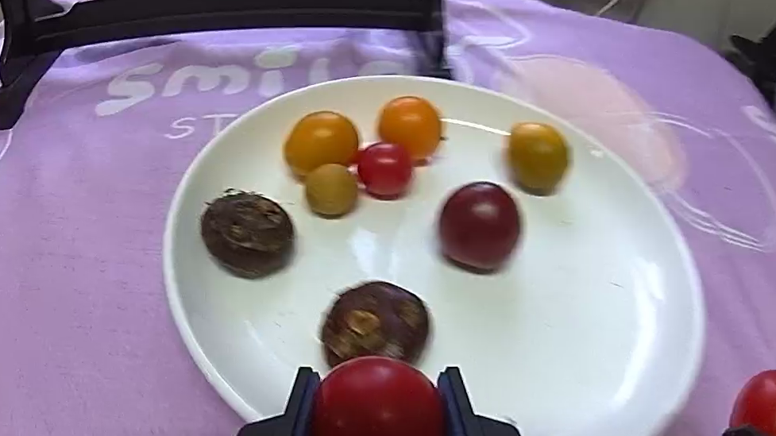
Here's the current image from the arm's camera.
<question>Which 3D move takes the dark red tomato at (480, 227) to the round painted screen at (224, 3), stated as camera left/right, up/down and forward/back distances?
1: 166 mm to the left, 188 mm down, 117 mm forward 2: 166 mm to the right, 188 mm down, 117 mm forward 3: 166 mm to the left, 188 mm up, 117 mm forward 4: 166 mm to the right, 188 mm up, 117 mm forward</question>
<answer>3</answer>
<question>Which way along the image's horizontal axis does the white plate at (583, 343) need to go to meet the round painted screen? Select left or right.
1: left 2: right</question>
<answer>1</answer>
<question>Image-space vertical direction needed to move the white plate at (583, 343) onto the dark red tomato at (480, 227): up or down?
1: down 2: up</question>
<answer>2</answer>
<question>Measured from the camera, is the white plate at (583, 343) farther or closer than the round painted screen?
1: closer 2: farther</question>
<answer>1</answer>
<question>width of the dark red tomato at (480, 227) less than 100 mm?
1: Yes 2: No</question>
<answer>1</answer>
